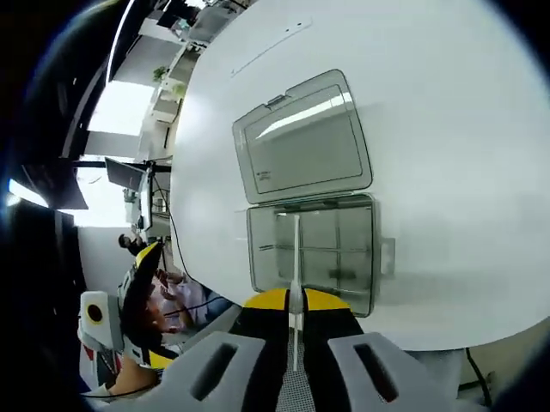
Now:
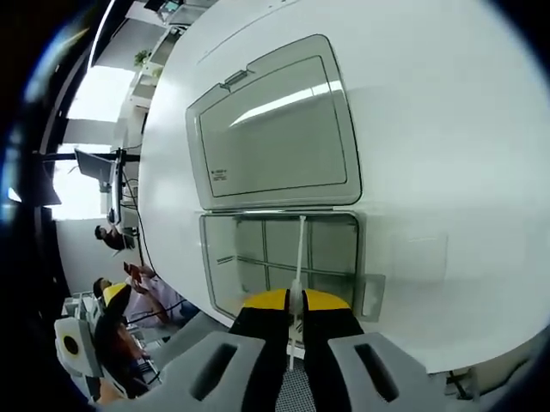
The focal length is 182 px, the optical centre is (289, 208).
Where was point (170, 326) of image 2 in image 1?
[192, 331]
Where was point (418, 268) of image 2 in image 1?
[424, 241]
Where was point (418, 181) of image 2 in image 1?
[417, 172]
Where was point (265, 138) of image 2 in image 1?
[301, 145]
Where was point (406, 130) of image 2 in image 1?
[406, 133]
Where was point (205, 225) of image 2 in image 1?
[251, 216]
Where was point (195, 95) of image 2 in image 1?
[232, 112]
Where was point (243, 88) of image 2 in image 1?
[283, 108]
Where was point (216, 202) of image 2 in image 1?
[260, 198]
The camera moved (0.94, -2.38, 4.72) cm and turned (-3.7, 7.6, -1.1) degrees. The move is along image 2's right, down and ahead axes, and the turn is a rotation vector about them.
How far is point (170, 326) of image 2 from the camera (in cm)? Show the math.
Same point in image 1: (192, 331)
Lens distortion: too large to triangulate
Depth by eye ≈ 82.8 cm
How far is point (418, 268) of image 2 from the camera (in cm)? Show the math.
Same point in image 1: (424, 241)
Lens distortion: too large to triangulate
Depth by eye ≈ 11.7 cm
